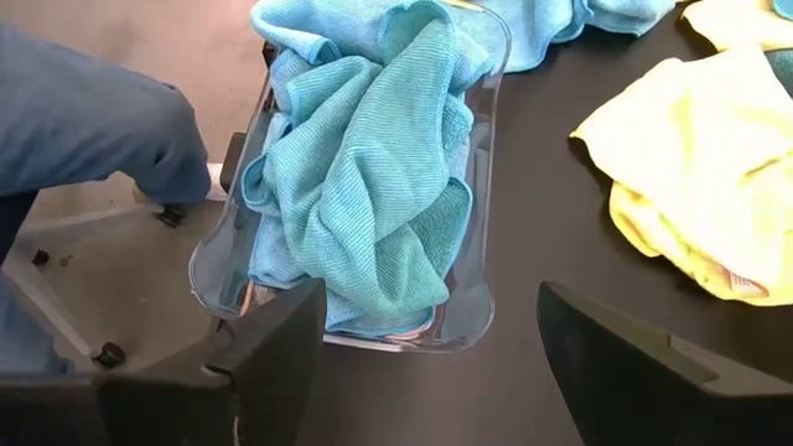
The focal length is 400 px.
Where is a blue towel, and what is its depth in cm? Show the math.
Location: (353, 185)
Opposite edges: (254, 161), (463, 172)
Apparent span = √((463 - 254)² + (172 - 161)²) = 209 px
Real span ≈ 12.7 cm
Depth = focal length · real span / apparent span = 400 · 12.7 / 209 = 24.3 cm
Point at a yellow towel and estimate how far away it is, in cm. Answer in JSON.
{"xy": [687, 138], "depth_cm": 36.5}
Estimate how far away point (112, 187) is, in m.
1.138
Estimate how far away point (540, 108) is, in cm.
41.7
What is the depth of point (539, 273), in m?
0.356
